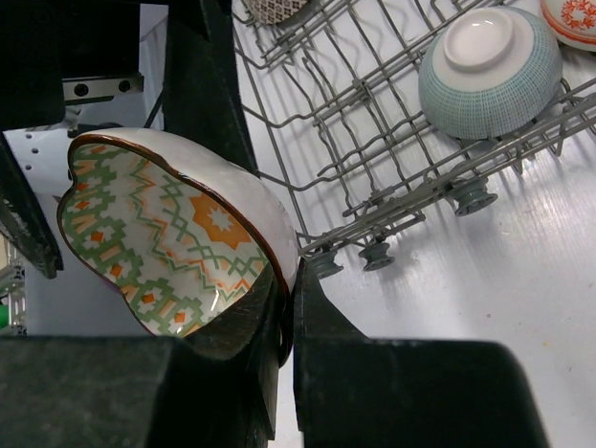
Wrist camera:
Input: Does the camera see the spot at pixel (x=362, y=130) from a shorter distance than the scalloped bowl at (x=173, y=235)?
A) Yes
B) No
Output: B)
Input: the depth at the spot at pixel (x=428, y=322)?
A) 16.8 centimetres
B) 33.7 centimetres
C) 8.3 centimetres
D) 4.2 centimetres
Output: B)
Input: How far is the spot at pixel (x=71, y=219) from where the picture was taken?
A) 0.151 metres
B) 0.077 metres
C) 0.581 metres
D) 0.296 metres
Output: A)
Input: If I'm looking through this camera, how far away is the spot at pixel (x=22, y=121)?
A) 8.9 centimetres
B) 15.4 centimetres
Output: B)
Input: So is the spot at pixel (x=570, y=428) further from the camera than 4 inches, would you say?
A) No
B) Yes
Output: B)
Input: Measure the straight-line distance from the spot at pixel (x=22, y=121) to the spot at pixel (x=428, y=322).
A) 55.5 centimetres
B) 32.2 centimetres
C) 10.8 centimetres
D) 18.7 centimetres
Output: B)
